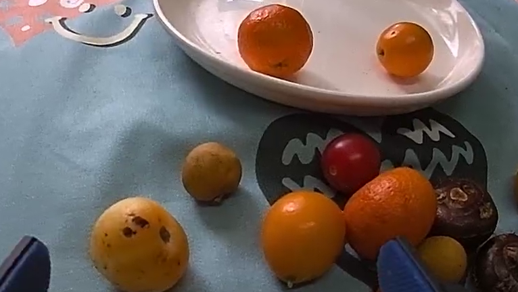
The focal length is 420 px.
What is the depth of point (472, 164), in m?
0.22
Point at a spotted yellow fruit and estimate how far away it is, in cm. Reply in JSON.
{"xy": [138, 246], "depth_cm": 14.5}
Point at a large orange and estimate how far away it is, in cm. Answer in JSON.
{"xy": [398, 204], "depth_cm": 15.5}
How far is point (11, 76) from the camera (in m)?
0.25
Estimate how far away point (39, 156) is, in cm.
20.4
